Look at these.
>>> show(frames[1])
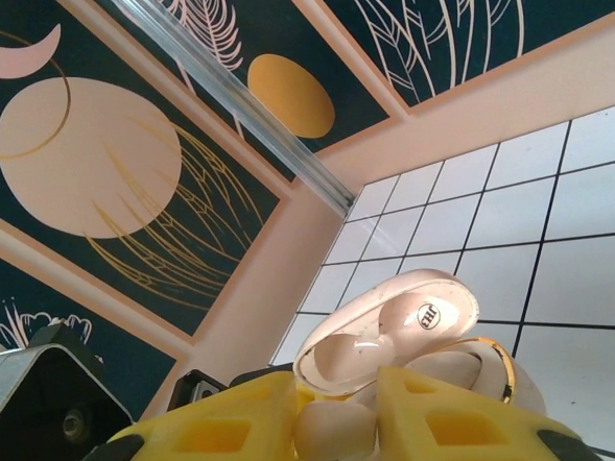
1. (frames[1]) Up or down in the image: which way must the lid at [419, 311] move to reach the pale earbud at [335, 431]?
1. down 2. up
1
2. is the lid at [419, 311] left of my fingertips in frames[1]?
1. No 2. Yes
1
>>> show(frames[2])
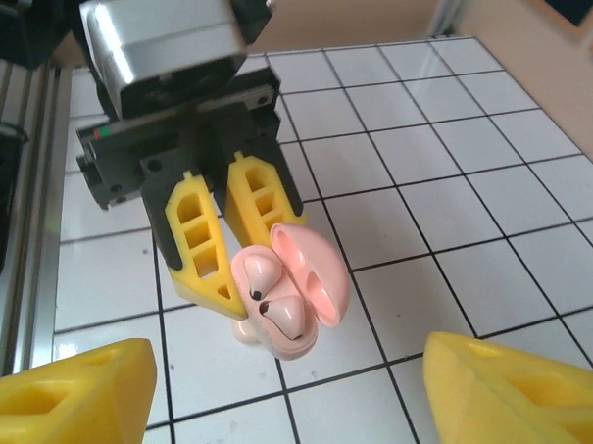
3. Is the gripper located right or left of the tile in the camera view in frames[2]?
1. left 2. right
1
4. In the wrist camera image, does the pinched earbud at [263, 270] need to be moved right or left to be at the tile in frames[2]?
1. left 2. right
2
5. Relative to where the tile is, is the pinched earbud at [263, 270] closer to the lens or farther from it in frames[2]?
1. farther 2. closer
2
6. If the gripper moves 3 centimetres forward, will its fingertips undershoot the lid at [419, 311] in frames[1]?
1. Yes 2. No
2
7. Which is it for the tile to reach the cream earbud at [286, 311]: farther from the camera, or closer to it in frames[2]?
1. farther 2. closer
2
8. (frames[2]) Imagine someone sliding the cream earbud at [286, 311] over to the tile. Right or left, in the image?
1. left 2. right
2
